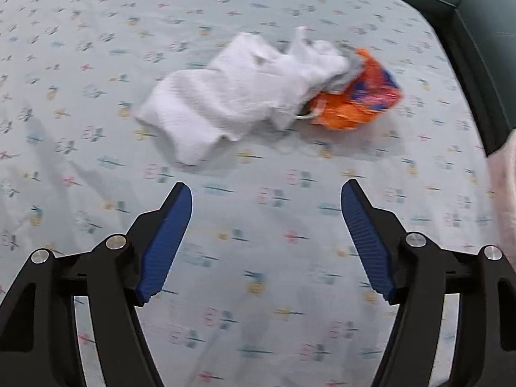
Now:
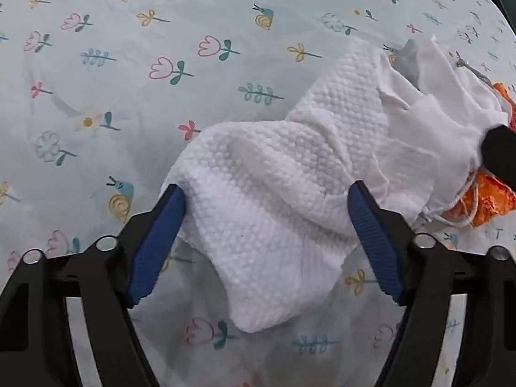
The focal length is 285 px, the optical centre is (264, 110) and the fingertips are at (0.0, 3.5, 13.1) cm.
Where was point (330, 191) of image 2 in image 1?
[223, 98]
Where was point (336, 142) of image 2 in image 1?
[227, 77]
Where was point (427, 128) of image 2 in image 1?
[279, 67]
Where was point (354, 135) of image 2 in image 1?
[237, 74]
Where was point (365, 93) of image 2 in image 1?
[244, 55]
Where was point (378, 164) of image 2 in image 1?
[249, 86]
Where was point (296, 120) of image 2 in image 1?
[208, 69]
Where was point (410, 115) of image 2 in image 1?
[271, 64]
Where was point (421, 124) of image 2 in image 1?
[276, 66]
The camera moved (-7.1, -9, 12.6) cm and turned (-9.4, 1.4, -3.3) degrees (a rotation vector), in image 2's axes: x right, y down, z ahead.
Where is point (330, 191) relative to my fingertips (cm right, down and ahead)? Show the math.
Same point in image 1: (223, 98)
Lens distortion: small
Corrected for the turn = (223, 98) rotated by (9.4, -1.4, 3.3) degrees = (217, 48)
Disparity in y = 48 − 191 = -143 px
Pixels from centre = 48 − 110 = -62 px
Depth = (focal length × move down − pixels from centre × move ahead) / disparity = (285 × (-9) − (-62) × 12.6) / (-143) = (-2565 − (-781.2)) / (-143) = -1783.8 / (-143) = 12.5 cm
Right of the camera ≈ 3.0 cm
Down from the camera ≈ 3.7 cm
Offset = (right, down, depth) − fingertips = (3.0, 3.7, 12.5) − (0.0, 3.5, 13.1) = (3.0, 0.2, -0.6) cm
Would the fingertips close on that exact spot? maybe
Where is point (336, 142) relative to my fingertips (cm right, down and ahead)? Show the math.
Same point in image 1: (227, 77)
Lens distortion: small
Corrected for the turn = (227, 77) rotated by (9.4, -1.4, 3.3) degrees = (222, 26)
Disparity in y = 26 − 142 = -116 px
Pixels from centre = 26 − 110 = -84 px
Depth = (focal length × move down − pixels from centre × move ahead) / disparity = (285 × (-9) − (-84) × 12.6) / (-116) = (-2565 − (-1058.4)) / (-116) = -1506.6 / (-116) = 13.0 cm
Right of the camera = (x − centre x) × depth / focal length = (336 − 264) × 13.0 / 285 = 3.3 cm
Down from the camera = (y − centre y) × depth / focal length = (142 − 110) × 13.0 / 285 = 1.5 cm
Offset = (right, down, depth) − fingertips = (3.3, 1.5, 13.0) − (0.0, 3.5, 13.1) = (3.3, -2.0, -0.1) cm
Would the fingertips close on that exact spot? no
